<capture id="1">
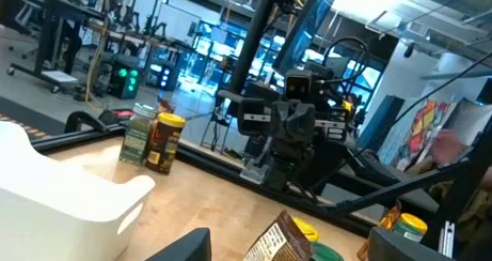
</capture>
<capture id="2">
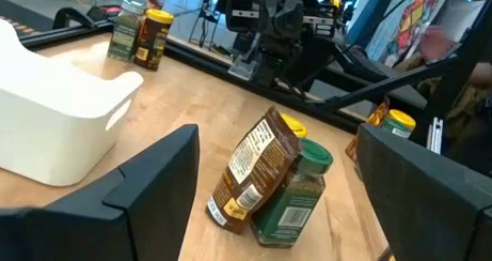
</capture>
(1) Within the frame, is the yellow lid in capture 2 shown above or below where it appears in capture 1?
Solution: above
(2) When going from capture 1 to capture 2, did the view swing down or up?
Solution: down
